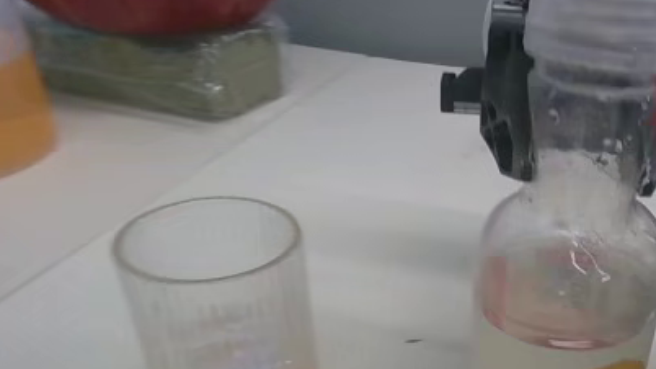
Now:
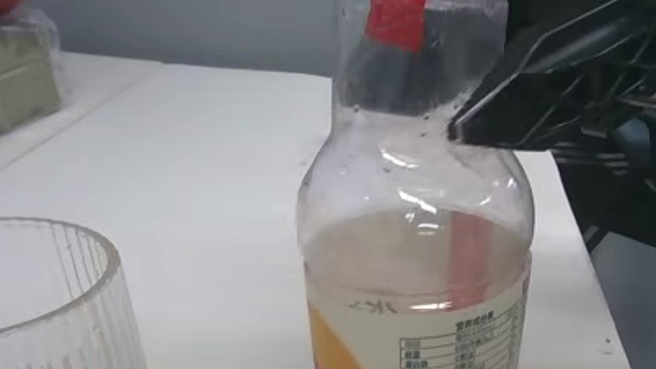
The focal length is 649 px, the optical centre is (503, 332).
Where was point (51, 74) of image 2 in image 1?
[278, 67]
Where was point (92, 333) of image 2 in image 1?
[277, 288]
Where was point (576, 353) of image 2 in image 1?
out of view
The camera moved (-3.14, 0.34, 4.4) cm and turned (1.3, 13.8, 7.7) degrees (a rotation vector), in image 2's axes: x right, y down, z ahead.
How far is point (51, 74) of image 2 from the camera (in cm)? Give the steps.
Same point in image 1: (278, 67)
Lens distortion: small
With the camera's turn undone = (278, 67) rotated by (-1.3, -13.8, -7.7) degrees = (47, 98)
Disparity in y = 98 - 74 = 24 px
Pixels from centre = 98 - 332 = -234 px
Depth = (focal length × move down - pixels from centre × move ahead) / disparity = (649 × 0.34 - (-234) × 4.4) / 24 = (220.66 - (-1029.6)) / 24 = 1250.26 / 24 = 52.1 cm
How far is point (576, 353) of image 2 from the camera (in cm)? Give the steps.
Same point in image 1: out of view, so can't triangulate
Depth by eye ≈ 32.7 cm
